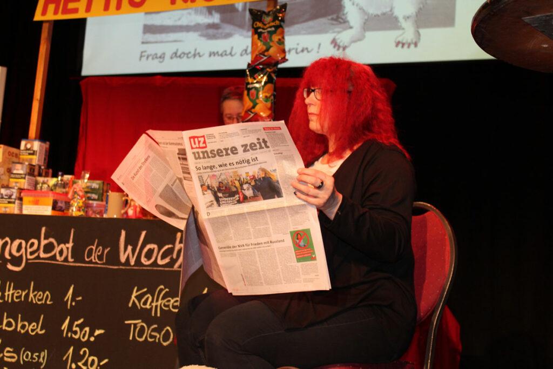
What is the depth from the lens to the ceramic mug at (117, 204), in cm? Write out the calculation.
Edges: (116, 191), (116, 217)
Actual size across the line of sight ≈ 9.7 cm
Size in pixels = 217 - 191 = 26 px
Focal length ≈ 570 px
Depth = focal length × actual size / size in pixels = 570 × 9.7 / 26 = 212.7 cm
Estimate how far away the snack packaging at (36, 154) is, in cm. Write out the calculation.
Edges: (19, 152), (48, 152)
Actual size across the line of sight ≈ 12.0 cm
Size in pixels = 48 - 19 = 29 px
Depth = focal length × actual size / size in pixels = 570 × 12.0 / 29 = 235.9 cm
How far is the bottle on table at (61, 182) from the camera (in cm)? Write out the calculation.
Edges: (60, 172), (60, 192)
Actual size across the line of sight ≈ 8.0 cm
Size in pixels = 192 - 172 = 20 px
Depth = focal length × actual size / size in pixels = 570 × 8.0 / 20 = 228.0 cm
